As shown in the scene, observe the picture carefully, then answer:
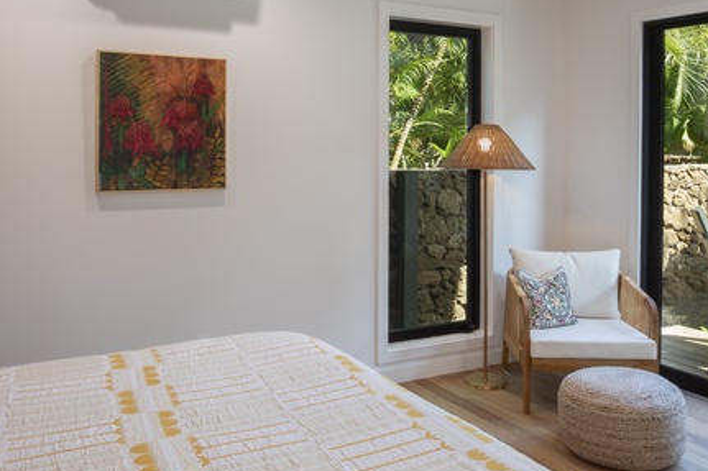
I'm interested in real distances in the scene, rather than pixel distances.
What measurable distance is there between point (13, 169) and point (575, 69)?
3.53 metres

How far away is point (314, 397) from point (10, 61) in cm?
218

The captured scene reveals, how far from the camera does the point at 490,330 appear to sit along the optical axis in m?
4.74

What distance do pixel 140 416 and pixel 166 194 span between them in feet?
5.98

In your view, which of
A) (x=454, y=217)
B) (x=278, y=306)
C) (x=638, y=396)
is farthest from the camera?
(x=454, y=217)

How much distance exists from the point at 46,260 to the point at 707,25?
12.6ft

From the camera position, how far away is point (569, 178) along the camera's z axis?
4947 millimetres

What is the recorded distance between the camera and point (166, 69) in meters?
3.48

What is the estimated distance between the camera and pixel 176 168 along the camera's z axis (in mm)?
3565

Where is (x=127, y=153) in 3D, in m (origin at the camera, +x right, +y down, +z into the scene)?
(-1.08, -0.40, 3.44)

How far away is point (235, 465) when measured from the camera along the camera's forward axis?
1.66 m

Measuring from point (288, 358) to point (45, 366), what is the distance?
0.76m

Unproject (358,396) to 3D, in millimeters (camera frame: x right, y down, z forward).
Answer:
(14, 447, 2082)

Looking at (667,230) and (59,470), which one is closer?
(59,470)

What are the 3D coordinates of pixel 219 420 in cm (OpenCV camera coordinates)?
(-35, 47, 191)

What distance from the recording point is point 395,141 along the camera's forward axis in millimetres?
4452

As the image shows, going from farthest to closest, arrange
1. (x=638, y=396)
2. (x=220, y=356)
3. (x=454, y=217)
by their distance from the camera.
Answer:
(x=454, y=217), (x=638, y=396), (x=220, y=356)

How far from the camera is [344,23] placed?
158 inches

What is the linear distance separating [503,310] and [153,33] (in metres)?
2.78

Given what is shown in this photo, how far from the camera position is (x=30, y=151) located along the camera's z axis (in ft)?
10.7

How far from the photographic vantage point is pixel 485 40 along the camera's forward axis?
4.61 m

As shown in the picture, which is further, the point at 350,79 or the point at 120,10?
the point at 350,79

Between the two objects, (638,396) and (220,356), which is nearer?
(220,356)
